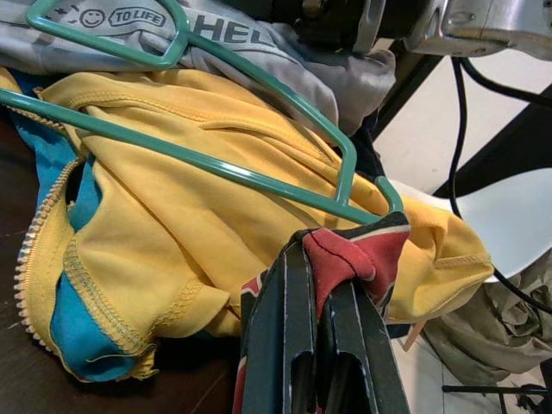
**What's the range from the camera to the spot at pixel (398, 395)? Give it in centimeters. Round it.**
6 cm

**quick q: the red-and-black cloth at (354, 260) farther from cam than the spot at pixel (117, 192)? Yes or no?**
No

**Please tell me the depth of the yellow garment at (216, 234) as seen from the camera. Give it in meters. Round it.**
0.13 m

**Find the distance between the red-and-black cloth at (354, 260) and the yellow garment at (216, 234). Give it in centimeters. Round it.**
7 cm

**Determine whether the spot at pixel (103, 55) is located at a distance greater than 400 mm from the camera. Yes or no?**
No

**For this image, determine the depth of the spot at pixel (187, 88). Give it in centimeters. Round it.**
20 cm

